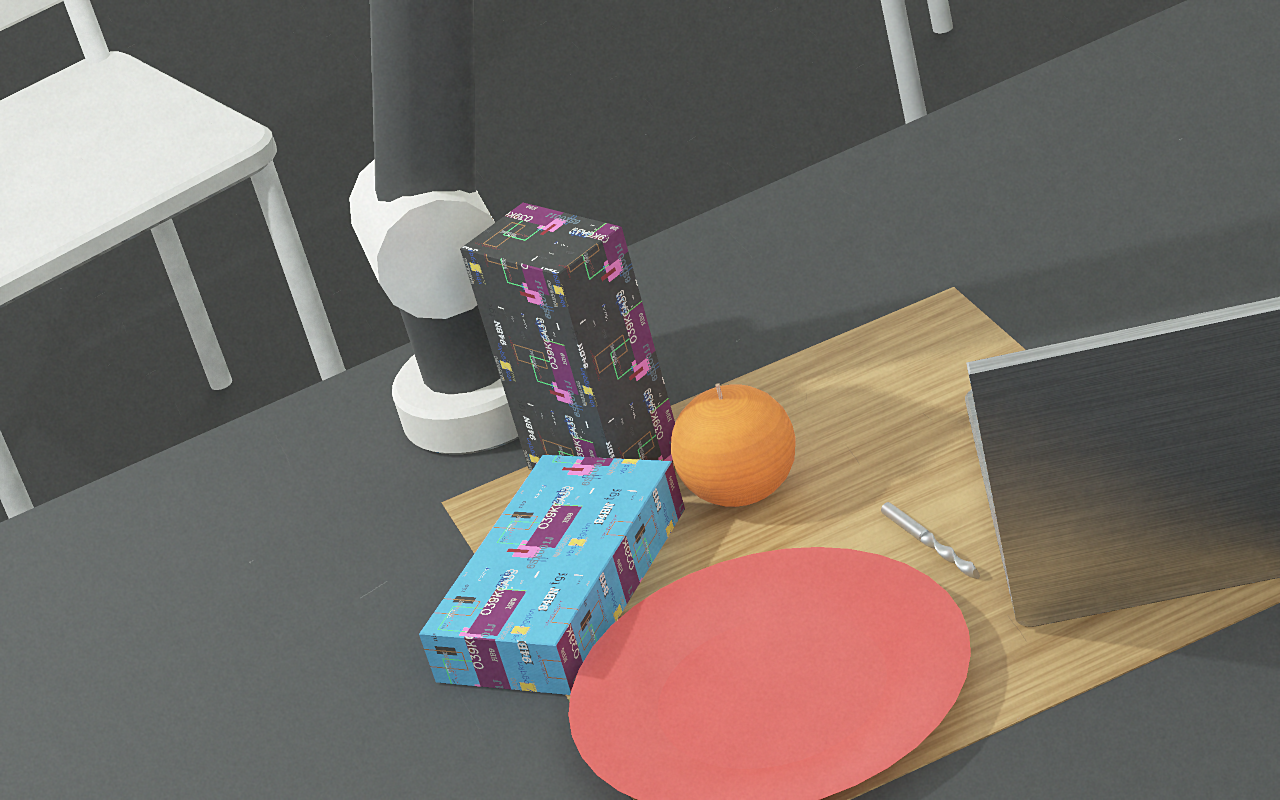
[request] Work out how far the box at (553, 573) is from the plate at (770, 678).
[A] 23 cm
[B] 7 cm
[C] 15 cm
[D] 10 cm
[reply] [C] 15 cm
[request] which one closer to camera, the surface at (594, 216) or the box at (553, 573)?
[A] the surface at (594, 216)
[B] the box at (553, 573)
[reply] [B] the box at (553, 573)
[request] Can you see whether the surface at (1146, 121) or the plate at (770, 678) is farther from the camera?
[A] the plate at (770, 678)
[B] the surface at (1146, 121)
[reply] [B] the surface at (1146, 121)
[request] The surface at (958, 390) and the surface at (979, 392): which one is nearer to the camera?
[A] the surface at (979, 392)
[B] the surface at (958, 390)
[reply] [A] the surface at (979, 392)
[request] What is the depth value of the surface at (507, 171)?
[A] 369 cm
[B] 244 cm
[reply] [A] 369 cm
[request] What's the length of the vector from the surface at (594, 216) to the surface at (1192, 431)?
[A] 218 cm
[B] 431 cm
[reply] [A] 218 cm
